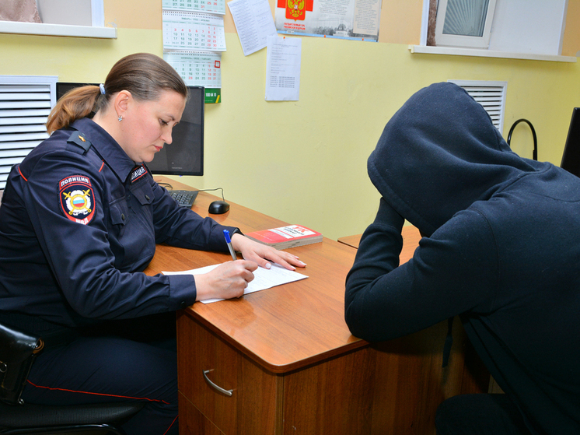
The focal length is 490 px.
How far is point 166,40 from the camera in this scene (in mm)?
2297

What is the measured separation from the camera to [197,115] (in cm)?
209

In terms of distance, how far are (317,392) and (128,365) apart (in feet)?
1.60

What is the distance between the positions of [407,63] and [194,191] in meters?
1.72

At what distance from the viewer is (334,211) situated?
10.3 ft

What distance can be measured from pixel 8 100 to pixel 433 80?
2.53 metres

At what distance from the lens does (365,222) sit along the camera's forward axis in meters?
3.35

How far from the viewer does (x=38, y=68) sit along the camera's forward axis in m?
2.05

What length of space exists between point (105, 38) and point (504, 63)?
284 centimetres

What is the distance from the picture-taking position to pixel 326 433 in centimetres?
105

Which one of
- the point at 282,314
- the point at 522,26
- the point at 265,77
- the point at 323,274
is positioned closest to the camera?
the point at 282,314

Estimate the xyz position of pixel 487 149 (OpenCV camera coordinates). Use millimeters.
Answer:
(365, -125, 900)

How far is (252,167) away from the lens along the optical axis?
9.02 feet

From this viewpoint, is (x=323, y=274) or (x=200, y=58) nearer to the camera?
(x=323, y=274)

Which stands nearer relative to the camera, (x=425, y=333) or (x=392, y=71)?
(x=425, y=333)

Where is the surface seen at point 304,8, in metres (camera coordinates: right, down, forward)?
(0.08, -1.13, 2.65)

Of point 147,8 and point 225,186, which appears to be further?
point 225,186

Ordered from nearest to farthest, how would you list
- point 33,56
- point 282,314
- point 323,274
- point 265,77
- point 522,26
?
point 282,314 < point 323,274 < point 33,56 < point 265,77 < point 522,26

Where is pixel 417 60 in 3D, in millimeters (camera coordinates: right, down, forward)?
(829, -1019, 3168)

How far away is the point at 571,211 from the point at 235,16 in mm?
2053

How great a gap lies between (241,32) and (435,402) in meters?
1.97

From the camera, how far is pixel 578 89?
4.04m

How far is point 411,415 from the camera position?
125cm
